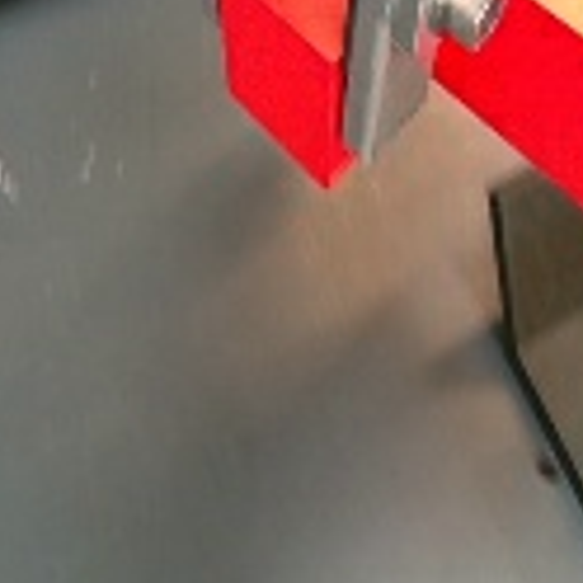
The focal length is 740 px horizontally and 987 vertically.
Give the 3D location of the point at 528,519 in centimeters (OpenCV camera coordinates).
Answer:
(6.9, 4.9, 22.1)

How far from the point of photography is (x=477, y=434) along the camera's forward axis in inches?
9.02

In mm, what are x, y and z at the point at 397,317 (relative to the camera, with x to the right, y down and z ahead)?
(34, 6, 241)

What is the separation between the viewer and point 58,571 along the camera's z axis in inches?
8.19

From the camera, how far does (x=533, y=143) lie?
158mm

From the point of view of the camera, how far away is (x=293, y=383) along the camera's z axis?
23.1 centimetres

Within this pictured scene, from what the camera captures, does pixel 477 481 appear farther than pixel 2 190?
No

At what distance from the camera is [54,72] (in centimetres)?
26.8

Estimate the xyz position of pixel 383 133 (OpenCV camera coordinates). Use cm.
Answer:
(1.8, -2.3, 14.1)

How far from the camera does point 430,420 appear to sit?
0.754ft

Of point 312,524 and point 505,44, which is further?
point 312,524

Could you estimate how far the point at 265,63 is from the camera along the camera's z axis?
0.151 metres

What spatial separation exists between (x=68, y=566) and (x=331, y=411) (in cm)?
8.3

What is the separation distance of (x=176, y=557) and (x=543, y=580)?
0.338ft

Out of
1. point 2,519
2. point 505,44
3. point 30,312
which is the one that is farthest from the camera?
point 30,312

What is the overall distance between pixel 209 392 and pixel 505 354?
0.308 ft

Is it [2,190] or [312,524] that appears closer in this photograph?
[312,524]

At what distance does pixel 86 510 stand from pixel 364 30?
0.460 feet

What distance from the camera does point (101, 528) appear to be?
0.697 ft

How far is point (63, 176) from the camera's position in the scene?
252 mm

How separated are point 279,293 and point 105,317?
0.056m

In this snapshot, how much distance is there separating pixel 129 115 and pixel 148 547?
116mm

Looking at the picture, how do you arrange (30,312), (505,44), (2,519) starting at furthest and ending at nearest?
(30,312) > (2,519) > (505,44)
